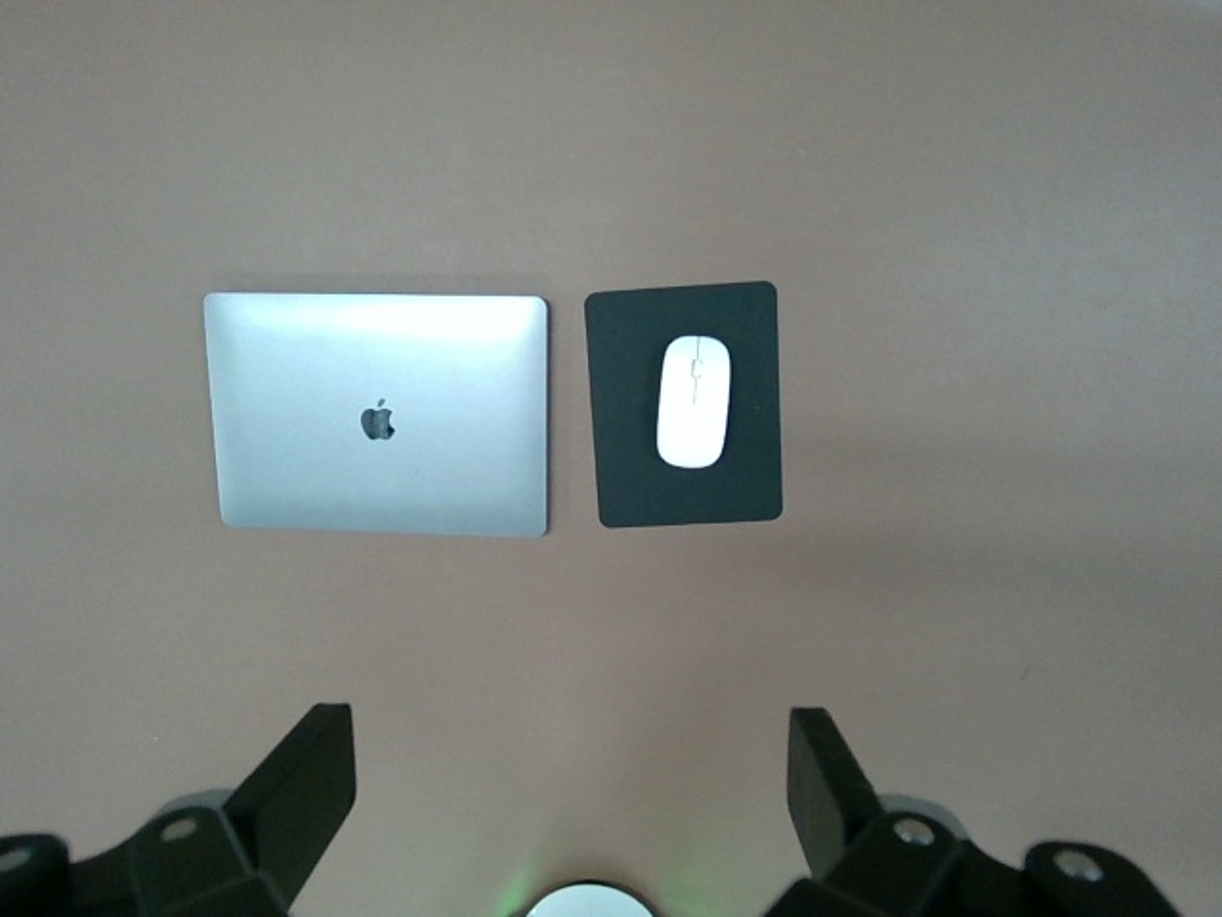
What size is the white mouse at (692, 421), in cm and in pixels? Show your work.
Actual size ~ 11.2 cm
Opposite edges: (689, 467), (698, 336)
Size in the image = sqrt((698 - 689)**2 + (467 - 336)**2) = 131 px
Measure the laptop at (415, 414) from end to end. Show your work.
Actual size ~ 30.4 cm
Opposite edges: (213, 412), (547, 416)
Size in the image = sqrt((547 - 213)**2 + (416 - 412)**2) = 334 px
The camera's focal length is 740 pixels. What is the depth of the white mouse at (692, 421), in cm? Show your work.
Depth = focal length * actual size / size in the image = 740 * 11.2 / 131 = 63.3 cm
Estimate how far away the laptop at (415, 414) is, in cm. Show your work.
Depth = focal length * actual size / size in the image = 740 * 30.4 / 334 = 67.4 cm
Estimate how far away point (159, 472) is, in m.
0.682
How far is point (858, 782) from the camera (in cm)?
12.0
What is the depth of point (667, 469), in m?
0.660
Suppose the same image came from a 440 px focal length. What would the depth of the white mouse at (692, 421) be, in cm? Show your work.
Depth = focal length * actual size / size in the image = 440 * 11.2 / 131 = 37.6 cm
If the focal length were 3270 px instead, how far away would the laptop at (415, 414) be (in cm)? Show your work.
Depth = focal length * actual size / size in the image = 3270 * 30.4 / 334 = 297.6 cm
